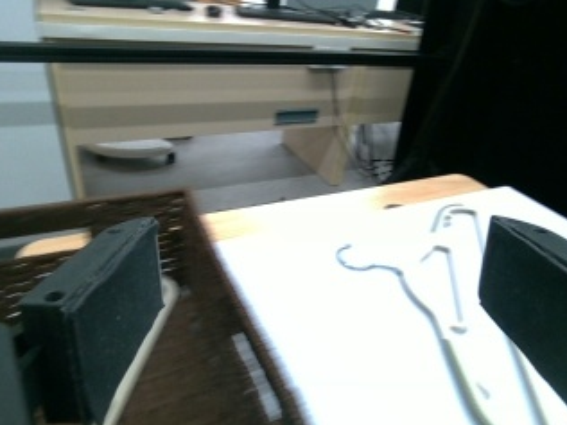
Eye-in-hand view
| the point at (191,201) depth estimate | 351 mm |
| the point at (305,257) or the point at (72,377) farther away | the point at (305,257) |
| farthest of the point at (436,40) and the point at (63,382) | the point at (436,40) |
